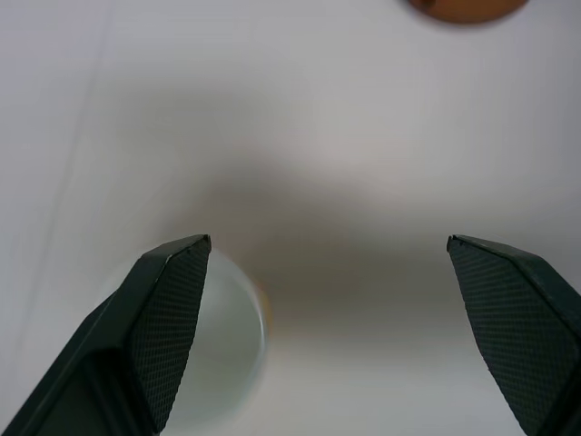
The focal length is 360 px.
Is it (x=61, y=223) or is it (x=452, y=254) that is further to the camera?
(x=61, y=223)

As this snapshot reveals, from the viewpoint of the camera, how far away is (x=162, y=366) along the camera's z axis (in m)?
0.07

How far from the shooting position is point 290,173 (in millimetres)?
233

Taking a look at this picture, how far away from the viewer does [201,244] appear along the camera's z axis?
9.8cm

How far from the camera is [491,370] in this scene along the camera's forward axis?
8.2cm

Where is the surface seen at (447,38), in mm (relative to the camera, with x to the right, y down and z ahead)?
(104, -121, 236)

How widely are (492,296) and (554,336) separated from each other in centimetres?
2.0

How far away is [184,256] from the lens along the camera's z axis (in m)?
0.08

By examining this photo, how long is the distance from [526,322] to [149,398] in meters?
0.07

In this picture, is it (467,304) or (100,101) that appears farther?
(100,101)

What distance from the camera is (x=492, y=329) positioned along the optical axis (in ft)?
0.27

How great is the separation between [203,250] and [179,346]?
0.095ft

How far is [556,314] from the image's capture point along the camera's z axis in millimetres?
62

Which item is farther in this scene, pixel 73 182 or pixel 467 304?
pixel 73 182

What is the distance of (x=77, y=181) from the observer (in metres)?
0.25

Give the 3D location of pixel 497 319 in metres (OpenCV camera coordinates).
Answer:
(0.046, 0.022, 0.080)

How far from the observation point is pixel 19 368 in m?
0.24

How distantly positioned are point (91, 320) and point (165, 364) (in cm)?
1.7

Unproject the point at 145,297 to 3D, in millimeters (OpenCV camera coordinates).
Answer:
(-26, 14, 64)

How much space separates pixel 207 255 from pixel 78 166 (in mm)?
201

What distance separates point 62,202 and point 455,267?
10.13 inches
